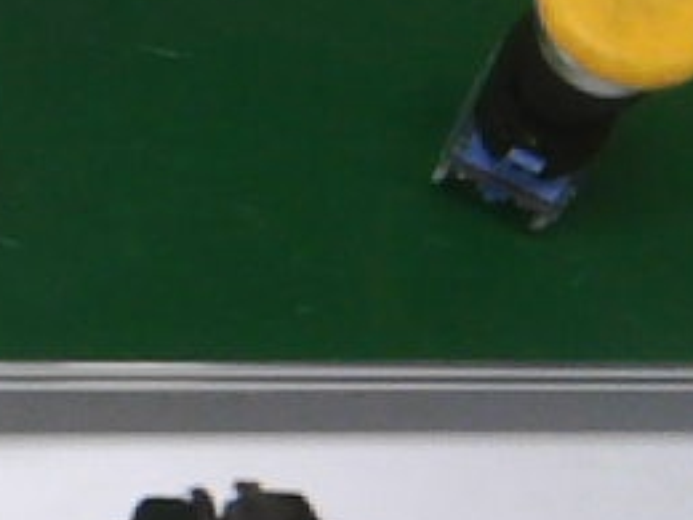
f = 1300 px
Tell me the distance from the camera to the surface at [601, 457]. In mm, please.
379 millimeters
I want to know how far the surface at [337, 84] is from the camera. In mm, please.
322 millimeters
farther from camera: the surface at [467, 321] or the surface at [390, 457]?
the surface at [390, 457]
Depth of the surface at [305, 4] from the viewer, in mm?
327 millimeters
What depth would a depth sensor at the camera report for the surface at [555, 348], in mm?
309 millimeters
